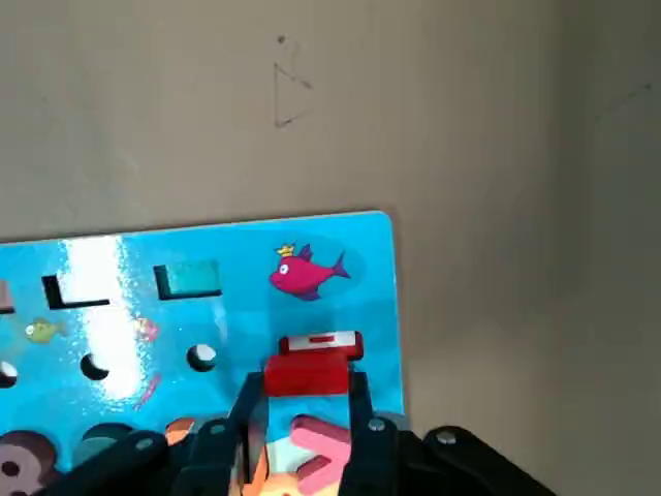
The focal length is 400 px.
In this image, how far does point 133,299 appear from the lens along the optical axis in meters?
0.159

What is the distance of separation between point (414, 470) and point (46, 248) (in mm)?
154

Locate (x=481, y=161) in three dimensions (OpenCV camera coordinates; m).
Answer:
(0.057, -0.033, 0.151)

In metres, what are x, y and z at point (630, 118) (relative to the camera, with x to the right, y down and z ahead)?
(0.112, -0.049, 0.148)

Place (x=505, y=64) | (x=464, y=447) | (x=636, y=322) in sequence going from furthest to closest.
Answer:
(x=636, y=322)
(x=505, y=64)
(x=464, y=447)

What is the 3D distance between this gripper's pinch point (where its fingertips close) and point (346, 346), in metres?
0.022

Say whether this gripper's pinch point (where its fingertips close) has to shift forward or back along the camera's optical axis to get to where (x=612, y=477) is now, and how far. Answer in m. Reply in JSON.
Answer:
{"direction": "forward", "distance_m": 0.023}

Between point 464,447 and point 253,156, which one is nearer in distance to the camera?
point 464,447

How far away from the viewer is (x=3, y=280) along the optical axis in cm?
15.7

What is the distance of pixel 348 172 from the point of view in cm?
15.1

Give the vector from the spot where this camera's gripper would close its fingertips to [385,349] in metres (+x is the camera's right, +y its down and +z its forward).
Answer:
(0.030, -0.014, 0.006)

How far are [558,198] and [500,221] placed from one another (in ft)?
0.078

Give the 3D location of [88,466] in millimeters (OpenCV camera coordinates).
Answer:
(-57, 51, 93)

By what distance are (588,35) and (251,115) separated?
12.5cm

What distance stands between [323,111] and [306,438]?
130mm

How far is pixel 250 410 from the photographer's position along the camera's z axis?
0.391 feet

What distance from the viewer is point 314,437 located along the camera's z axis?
162 millimetres

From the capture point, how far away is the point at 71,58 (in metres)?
0.143

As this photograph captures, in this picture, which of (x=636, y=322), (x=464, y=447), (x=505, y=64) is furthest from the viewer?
(x=636, y=322)

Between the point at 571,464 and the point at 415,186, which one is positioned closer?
the point at 415,186

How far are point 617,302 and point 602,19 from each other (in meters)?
0.108

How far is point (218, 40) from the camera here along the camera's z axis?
5.60 inches

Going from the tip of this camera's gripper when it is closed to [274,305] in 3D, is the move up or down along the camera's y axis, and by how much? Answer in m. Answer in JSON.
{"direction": "up", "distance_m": 0.033}

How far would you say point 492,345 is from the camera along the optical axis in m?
0.166

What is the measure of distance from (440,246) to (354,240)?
3.4 centimetres

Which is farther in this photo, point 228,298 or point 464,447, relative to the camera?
point 228,298

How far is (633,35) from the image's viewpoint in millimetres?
143
